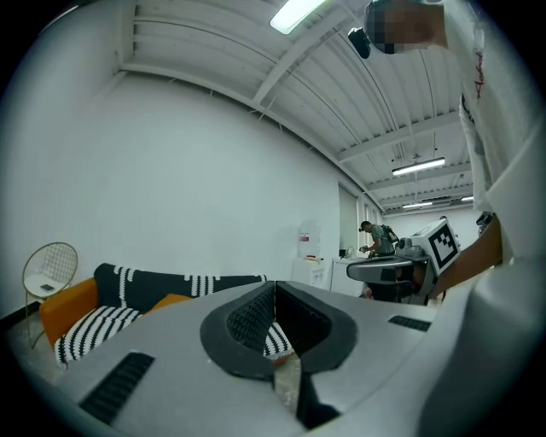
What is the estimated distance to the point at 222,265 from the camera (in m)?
1.126

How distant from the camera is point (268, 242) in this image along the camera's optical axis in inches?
57.52

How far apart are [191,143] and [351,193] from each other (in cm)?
409.9

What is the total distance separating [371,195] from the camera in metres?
4.036

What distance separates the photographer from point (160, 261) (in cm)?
81.9

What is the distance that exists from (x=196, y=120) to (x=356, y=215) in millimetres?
4433

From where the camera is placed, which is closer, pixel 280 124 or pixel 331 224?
pixel 280 124

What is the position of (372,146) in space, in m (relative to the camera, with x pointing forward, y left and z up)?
(1.930, -1.857, 1.320)

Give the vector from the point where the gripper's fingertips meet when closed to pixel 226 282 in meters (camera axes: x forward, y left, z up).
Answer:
(0.950, 0.449, -0.556)

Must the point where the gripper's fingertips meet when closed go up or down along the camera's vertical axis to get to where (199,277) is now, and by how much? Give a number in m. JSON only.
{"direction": "down", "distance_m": 0.483}

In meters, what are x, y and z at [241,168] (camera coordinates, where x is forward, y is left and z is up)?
(1.392, 0.375, 0.536)

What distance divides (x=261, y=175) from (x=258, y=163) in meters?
0.163

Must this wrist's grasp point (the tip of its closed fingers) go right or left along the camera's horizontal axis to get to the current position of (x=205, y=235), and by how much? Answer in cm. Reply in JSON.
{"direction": "left", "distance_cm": 64.3}

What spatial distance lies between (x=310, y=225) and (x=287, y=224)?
1.012ft

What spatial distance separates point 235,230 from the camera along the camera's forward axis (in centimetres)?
125.8

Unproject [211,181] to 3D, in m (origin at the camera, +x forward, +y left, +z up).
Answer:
(1.177, 0.630, 0.339)

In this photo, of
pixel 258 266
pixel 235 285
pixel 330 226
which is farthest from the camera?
pixel 330 226

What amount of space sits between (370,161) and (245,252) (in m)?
3.406

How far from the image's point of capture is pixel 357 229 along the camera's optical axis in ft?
11.754

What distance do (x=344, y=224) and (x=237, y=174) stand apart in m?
2.860

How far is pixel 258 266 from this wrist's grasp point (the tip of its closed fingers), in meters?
1.342

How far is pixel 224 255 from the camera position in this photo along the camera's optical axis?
115.5 cm

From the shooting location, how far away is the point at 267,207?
1527 mm

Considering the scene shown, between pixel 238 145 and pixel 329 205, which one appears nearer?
pixel 238 145

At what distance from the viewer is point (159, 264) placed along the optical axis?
0.811 meters

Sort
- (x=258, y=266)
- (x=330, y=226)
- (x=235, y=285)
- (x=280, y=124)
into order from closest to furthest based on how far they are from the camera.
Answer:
1. (x=235, y=285)
2. (x=258, y=266)
3. (x=280, y=124)
4. (x=330, y=226)

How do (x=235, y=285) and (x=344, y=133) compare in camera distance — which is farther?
(x=344, y=133)
